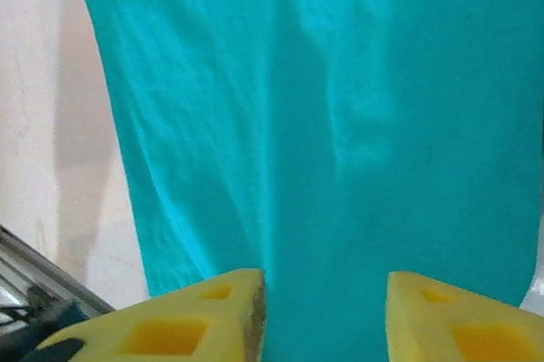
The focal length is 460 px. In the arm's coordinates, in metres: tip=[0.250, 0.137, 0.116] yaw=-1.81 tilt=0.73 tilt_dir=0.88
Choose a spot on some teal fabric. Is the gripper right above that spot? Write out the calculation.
Teal fabric: pixel (334, 55)
Spot straight below the gripper: (493, 184)
Gap right in the image ~ -0.074 m
Gap up in the image ~ 0.045 m
Image right, in the arm's axes = (cos(yaw), sin(yaw)) = (cos(-1.81), sin(-1.81)) = (-0.237, -0.972)
Image up, in the arm's axes = (-sin(yaw), cos(yaw)) = (0.972, -0.237)
Move = gap right * image right + gap up * image up = -0.074 * (-0.237, -0.972) + 0.045 * (0.972, -0.237) = (0.061, 0.061) m
New position = tip + move = (0.250, 0.137) + (0.061, 0.061) = (0.311, 0.198) m
Distance to move = sqrt(0.061**2 + 0.061**2) = 0.086 m
Lined up (within 0.02 m)? 0.086 >= 0.02, so no
